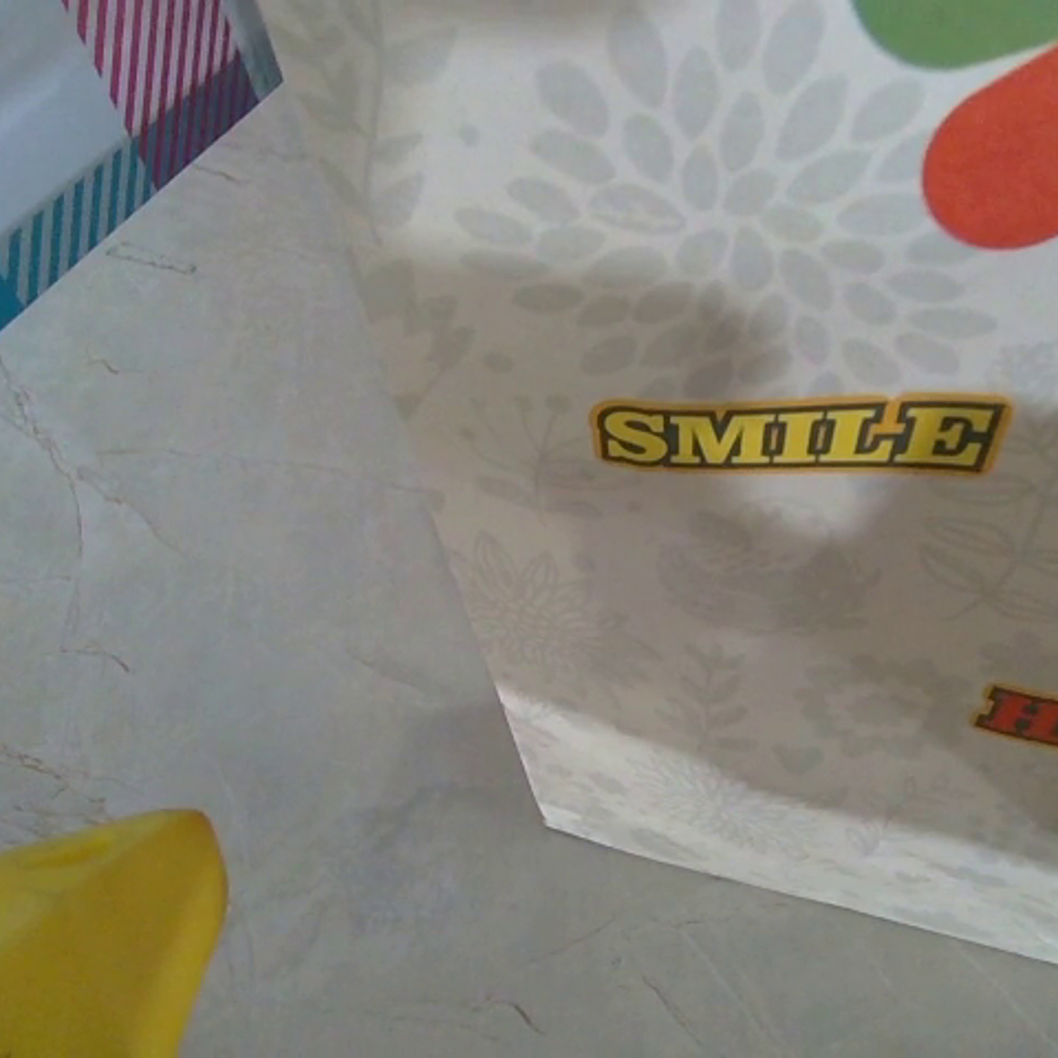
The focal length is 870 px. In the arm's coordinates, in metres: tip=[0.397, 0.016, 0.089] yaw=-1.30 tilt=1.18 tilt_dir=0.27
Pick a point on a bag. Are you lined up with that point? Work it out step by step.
Bag: at (836, 441)
Spot straight below the gripper: (650, 1014)
Gap right in the picture: about 0.014 m
Gap up in the picture: about 0.015 m
Picture right, in the arm's axes = (cos(yaw), sin(yaw)) = (cos(-1.30), sin(-1.30)) = (0.267, -0.964)
Picture up, in the arm's axes = (-sin(yaw), cos(yaw)) = (0.964, 0.267)
Move = gap right * picture right + gap up * picture up = 0.014 * (0.267, -0.964) + 0.015 * (0.964, 0.267) = (0.018, -0.009) m
New position = tip + move = (0.397, 0.016) + (0.018, -0.009) = (0.415, 0.007) m
Length of the move = sqrt(0.018^2 + (-0.009)^2) = 0.02012 m
Lined up (within 0.02 m)? 0.02012 >= 0.02, so no
